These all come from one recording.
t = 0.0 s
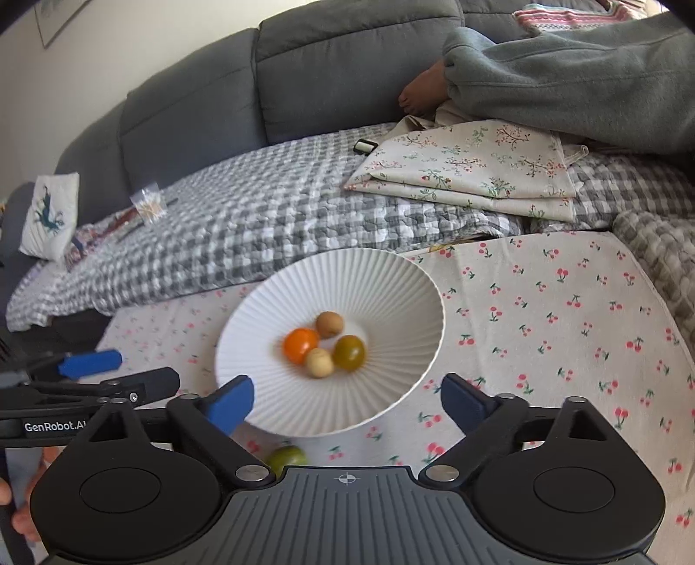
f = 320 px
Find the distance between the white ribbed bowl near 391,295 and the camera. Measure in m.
0.313 m
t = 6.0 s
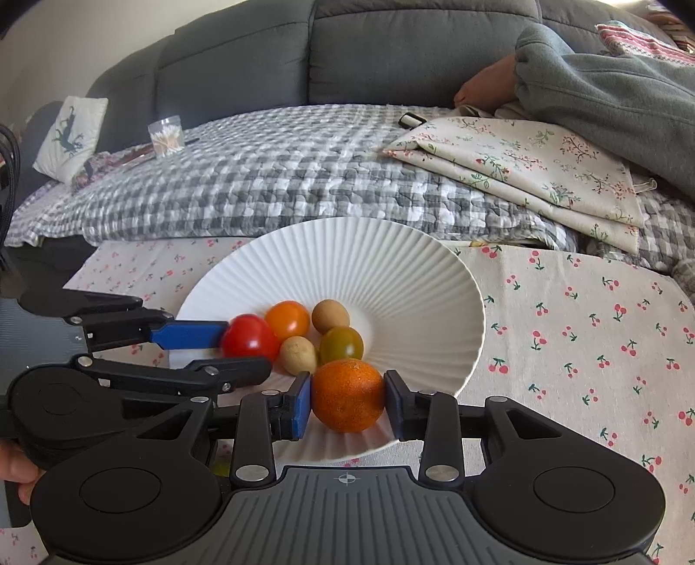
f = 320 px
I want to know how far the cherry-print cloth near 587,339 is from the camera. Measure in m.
0.199 m
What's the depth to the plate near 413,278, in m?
0.242 m
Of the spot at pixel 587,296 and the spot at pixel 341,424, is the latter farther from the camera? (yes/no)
no
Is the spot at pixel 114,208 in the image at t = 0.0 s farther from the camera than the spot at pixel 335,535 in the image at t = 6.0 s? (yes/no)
yes
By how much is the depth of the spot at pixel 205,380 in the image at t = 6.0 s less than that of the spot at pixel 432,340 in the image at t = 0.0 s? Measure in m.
0.106 m
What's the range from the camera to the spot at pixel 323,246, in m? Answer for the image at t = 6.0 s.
0.281 m
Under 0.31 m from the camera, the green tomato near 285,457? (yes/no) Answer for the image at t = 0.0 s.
yes
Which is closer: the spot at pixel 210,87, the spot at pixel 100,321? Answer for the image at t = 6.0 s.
the spot at pixel 100,321
